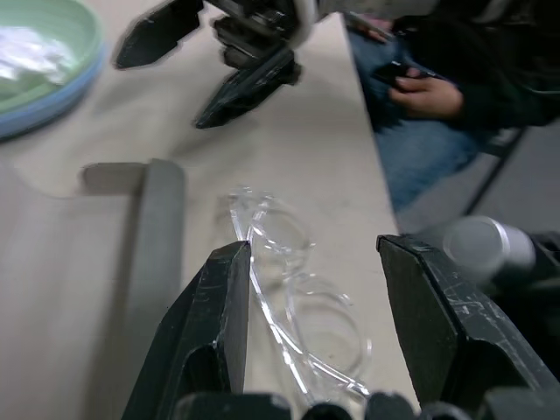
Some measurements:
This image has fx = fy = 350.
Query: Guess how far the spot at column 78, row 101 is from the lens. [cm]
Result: 24.2 cm
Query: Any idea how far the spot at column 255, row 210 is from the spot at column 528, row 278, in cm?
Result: 30.0 cm
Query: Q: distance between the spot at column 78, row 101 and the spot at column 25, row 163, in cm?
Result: 6.0 cm
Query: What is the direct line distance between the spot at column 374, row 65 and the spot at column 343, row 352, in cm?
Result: 83.7 cm
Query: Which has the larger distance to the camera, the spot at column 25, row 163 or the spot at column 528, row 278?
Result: The spot at column 528, row 278
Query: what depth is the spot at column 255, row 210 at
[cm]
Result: 20.3 cm
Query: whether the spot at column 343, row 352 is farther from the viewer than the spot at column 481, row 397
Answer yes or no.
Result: Yes
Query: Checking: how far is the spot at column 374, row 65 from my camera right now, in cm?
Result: 84.9 cm
